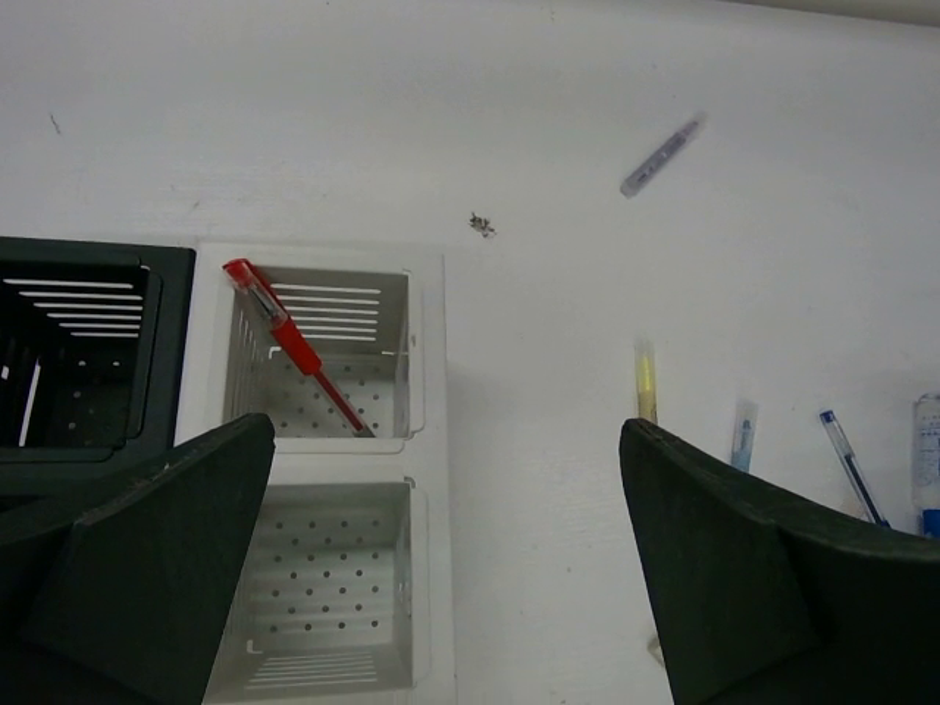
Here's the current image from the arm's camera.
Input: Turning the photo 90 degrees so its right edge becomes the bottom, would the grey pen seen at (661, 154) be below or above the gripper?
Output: below
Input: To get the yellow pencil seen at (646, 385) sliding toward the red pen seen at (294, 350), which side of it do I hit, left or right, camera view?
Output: right
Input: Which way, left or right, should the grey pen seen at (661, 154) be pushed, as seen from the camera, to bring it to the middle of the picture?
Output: left
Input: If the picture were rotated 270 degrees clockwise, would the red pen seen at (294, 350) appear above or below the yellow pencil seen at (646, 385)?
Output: below
